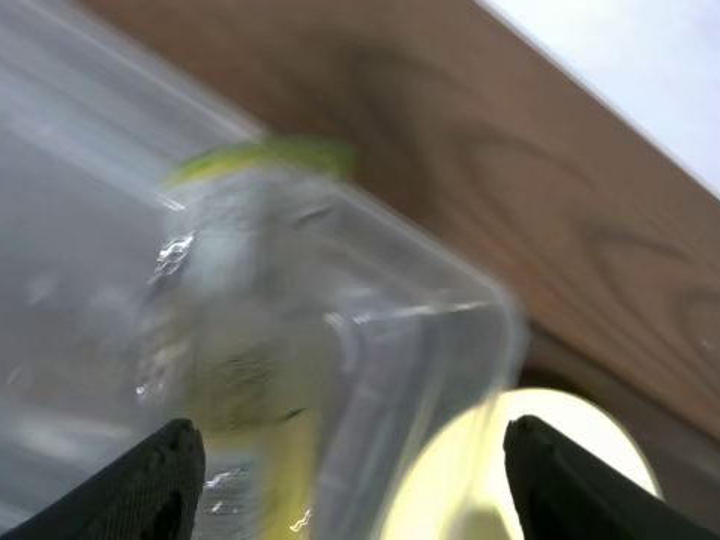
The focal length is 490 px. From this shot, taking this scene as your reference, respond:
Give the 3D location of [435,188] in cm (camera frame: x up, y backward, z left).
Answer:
(4.9, -29.1, -4.5)

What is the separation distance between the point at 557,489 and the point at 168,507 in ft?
0.221

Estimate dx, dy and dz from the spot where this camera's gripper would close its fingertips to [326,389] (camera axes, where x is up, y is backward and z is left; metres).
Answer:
(-0.025, -0.147, 0.014)

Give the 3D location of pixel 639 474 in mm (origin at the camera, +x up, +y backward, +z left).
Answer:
(-120, -286, -164)

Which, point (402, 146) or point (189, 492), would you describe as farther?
point (402, 146)

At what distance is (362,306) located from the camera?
0.252 metres

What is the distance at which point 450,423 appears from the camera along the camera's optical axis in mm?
247

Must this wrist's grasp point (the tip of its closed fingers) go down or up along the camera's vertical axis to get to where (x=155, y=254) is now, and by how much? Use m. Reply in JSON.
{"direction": "up", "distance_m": 0.041}

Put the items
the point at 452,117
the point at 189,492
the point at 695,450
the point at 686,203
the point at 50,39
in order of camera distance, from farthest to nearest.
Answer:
the point at 686,203, the point at 695,450, the point at 452,117, the point at 50,39, the point at 189,492

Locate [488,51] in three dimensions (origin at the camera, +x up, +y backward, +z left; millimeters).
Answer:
(145, -324, -85)

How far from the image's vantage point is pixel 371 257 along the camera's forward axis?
0.264 m

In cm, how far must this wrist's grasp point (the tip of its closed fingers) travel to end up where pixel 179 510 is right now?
3.5

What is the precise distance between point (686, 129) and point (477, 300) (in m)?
0.211

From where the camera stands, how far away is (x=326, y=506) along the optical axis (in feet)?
0.760

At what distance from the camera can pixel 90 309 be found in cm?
20.8

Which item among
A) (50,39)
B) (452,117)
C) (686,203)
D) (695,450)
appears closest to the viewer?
(50,39)

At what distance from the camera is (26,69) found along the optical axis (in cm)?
21.5

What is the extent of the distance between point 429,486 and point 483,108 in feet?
0.751

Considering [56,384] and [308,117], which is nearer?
[56,384]

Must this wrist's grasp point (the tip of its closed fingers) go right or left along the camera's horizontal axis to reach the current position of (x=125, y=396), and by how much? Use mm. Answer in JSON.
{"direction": "left", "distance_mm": 99}

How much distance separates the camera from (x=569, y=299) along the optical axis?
316mm

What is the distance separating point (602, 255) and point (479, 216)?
100mm

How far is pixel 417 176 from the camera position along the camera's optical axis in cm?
28.8

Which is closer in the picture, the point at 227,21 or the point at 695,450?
the point at 227,21

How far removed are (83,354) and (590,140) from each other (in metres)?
0.340

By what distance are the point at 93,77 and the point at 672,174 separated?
15.55 inches

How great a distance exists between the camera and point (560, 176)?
13.00 inches
